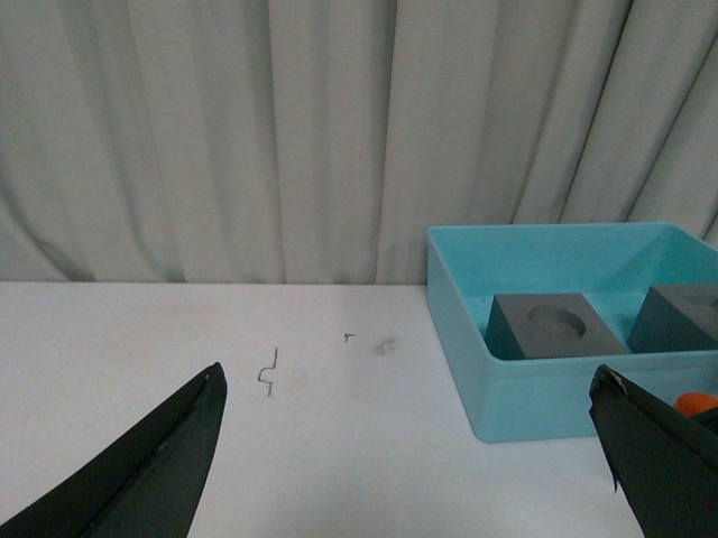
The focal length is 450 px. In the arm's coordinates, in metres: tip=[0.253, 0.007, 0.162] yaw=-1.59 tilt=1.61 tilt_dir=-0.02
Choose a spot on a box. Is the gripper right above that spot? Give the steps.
Box: pixel (460, 337)
Where the gripper would land: below the image
Offset right in the image ≈ 0.094 m
Offset up in the image ≈ 0.262 m
Image right, in the arm's axes = (cos(yaw), sin(yaw)) = (cos(-1.59), sin(-1.59)) = (-0.019, -1.000)
Image up, in the arm's axes = (-sin(yaw), cos(yaw)) = (1.000, -0.019)
Move = offset right × image right + offset up × image up = 0.094 × (-0.019, -1.000) + 0.262 × (1.000, -0.019) = (0.260, -0.099) m
New position = tip + move = (0.253, 0.007) + (0.260, -0.099) = (0.513, -0.092) m
Length of the move = √(0.260² + (-0.099)²) = 0.278 m
Lined up (within 0.02 m)? 0.278 ≥ 0.02, so no
